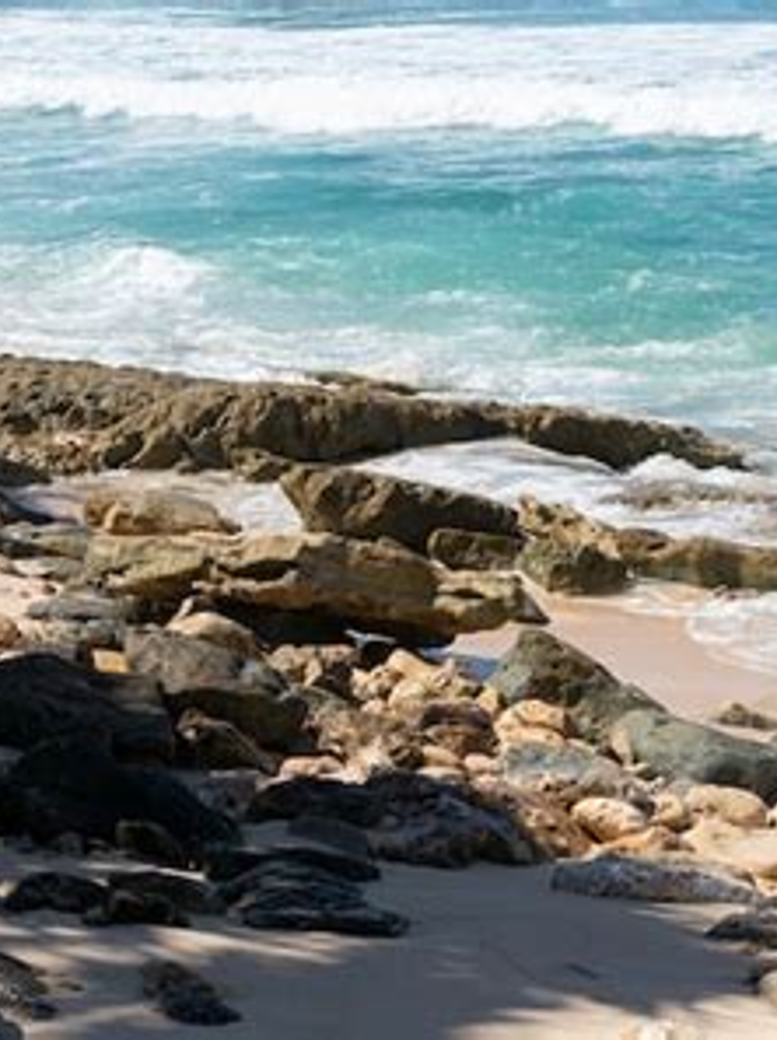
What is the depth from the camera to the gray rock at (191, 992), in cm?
452.3
